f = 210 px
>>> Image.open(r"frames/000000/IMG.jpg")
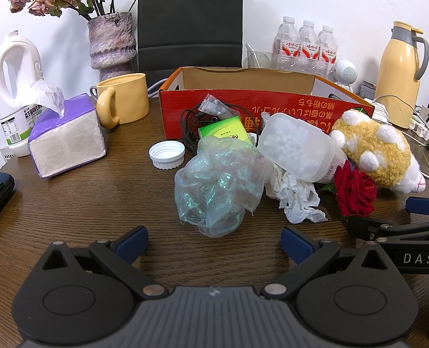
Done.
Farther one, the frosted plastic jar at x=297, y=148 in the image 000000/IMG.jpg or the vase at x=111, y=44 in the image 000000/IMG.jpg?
vase
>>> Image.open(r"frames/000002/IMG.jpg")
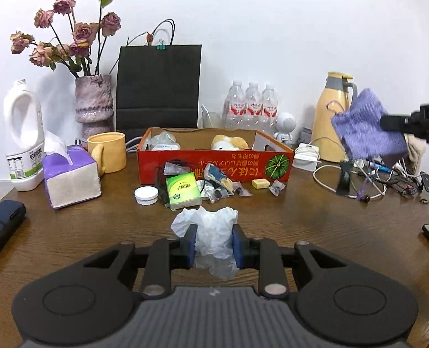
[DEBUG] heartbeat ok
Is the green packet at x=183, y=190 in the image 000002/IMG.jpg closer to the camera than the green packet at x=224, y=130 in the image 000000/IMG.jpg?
no
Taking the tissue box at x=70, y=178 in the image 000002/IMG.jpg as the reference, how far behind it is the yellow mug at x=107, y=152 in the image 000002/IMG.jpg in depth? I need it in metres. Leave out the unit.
0.128
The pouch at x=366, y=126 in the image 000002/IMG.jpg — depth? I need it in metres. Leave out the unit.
0.184
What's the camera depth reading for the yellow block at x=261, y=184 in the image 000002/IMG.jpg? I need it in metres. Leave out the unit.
0.406
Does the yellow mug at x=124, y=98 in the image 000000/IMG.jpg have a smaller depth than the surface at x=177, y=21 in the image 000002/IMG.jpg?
yes
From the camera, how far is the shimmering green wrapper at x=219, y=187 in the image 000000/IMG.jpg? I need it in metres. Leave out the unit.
0.131
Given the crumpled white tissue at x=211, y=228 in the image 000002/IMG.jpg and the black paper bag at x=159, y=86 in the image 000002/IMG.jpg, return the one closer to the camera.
crumpled white tissue
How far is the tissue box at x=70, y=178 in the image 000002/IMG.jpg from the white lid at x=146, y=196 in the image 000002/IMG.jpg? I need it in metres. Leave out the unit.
0.136
